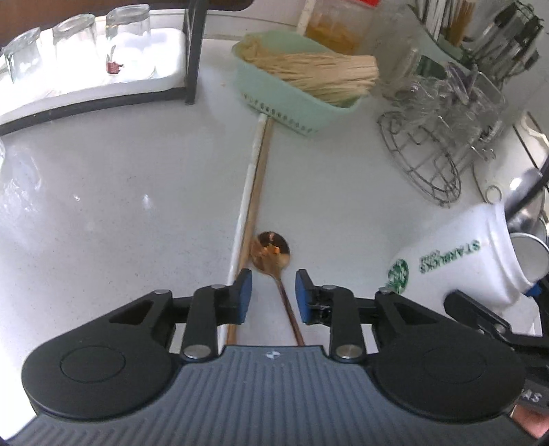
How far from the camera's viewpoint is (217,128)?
0.788 feet

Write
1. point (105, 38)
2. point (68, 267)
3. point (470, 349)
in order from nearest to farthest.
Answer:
point (470, 349), point (68, 267), point (105, 38)

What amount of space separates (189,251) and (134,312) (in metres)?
0.107

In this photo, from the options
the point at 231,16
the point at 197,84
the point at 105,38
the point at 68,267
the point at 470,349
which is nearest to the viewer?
the point at 470,349

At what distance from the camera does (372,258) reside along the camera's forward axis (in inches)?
8.86

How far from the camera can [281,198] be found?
22.5 centimetres

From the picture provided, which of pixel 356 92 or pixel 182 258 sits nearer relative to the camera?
pixel 182 258

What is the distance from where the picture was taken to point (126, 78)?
21.6 cm

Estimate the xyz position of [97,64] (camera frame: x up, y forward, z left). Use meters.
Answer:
(0.171, 0.199, 0.198)

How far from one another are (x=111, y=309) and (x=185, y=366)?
130 mm

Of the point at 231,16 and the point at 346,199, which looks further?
the point at 231,16

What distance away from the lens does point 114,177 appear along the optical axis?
0.186 m

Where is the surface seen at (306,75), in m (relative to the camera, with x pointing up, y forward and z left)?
(0.142, 0.231, -0.032)

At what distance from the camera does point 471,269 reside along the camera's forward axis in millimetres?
132

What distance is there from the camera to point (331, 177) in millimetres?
254

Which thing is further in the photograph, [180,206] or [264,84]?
[264,84]

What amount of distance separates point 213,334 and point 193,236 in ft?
0.424

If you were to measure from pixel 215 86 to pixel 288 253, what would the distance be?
21.0cm

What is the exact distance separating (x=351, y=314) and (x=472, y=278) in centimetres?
12.2

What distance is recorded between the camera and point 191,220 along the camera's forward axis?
0.629 feet

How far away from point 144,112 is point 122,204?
10.9cm

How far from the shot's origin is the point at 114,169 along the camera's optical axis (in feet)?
0.620

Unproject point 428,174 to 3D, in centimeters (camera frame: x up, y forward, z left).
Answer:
(6.1, 31.8, -22.0)
